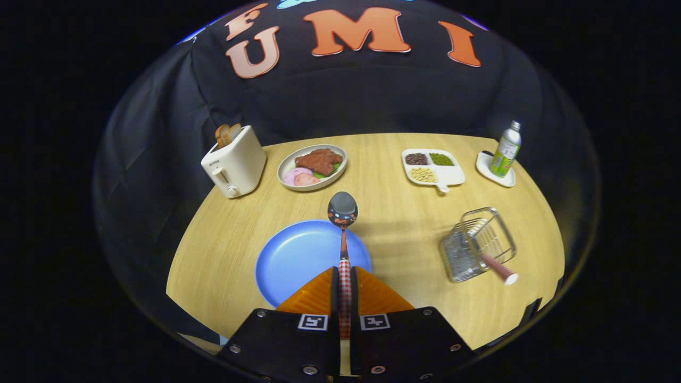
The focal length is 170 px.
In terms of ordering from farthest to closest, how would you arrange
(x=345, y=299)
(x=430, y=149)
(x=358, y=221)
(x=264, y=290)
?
1. (x=430, y=149)
2. (x=358, y=221)
3. (x=264, y=290)
4. (x=345, y=299)

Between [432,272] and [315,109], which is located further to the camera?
[315,109]

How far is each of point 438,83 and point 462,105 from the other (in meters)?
0.149

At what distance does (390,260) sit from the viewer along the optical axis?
276 millimetres

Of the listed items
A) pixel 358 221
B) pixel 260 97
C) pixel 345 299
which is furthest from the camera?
pixel 260 97

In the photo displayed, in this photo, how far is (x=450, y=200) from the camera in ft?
1.119

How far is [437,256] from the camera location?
10.30 inches

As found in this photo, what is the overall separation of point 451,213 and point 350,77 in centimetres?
61.5

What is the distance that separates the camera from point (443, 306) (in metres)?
0.192

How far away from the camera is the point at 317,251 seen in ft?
0.993

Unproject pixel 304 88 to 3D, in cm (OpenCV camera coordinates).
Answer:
(-16.2, -51.3, 55.6)

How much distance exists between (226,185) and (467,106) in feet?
3.107

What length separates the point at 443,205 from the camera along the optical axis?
336 mm

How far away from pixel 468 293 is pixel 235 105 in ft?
3.767

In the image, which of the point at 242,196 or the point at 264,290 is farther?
the point at 242,196

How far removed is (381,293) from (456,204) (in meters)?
0.330

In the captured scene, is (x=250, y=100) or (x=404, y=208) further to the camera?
(x=250, y=100)

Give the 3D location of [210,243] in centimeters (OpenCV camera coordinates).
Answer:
(-35.5, 13.6, 34.8)

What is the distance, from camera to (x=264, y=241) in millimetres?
340

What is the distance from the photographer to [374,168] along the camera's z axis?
18.06 inches

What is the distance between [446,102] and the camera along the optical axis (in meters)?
0.506

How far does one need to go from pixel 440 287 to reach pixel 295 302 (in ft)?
0.821

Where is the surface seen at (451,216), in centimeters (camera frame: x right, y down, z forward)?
(22.2, 4.3, 31.2)
